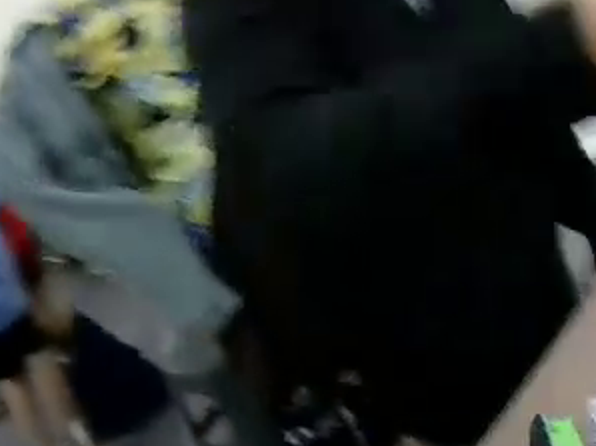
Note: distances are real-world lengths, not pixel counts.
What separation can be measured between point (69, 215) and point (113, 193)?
8.1 cm

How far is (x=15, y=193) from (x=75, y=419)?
1329mm

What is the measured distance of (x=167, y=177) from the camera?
3.958 feet

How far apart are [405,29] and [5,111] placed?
71.7 centimetres

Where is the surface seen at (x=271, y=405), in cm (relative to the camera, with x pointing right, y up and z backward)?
(-5.3, -35.5, -139.0)

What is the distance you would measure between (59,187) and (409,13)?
27.32 inches

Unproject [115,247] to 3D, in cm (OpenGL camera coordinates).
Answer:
(-30.2, -3.8, -117.5)

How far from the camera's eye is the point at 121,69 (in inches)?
45.03

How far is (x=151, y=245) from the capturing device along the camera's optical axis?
118.3 cm

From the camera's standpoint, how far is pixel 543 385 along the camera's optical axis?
2.152ft

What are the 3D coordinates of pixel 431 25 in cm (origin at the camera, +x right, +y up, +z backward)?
(13.5, 20.3, -71.5)

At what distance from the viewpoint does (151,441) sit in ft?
7.82

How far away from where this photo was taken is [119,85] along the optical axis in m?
1.15

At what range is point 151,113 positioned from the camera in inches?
46.10

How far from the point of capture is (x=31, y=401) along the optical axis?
215.0cm

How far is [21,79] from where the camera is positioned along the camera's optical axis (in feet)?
3.62

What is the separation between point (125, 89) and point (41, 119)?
0.14m

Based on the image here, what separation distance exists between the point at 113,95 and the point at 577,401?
0.86 metres
